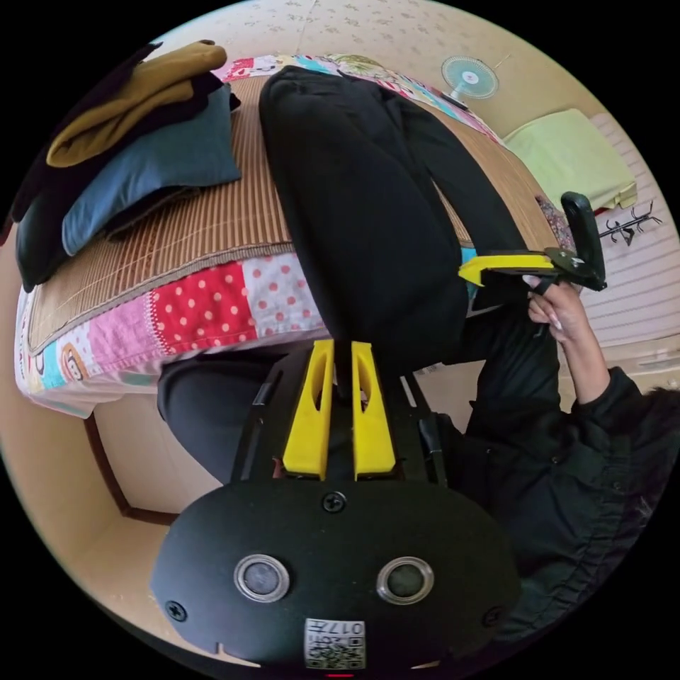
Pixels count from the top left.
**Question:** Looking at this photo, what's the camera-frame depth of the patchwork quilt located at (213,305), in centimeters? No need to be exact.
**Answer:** 20 centimeters

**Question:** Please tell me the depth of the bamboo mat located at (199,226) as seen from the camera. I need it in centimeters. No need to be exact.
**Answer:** 19 centimeters

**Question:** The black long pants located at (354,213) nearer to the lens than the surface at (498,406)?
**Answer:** Yes

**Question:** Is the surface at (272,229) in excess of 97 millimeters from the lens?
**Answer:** Yes

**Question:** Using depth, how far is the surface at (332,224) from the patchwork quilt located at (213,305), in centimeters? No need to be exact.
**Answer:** 17 centimeters

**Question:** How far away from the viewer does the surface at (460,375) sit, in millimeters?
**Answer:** 1086 millimeters

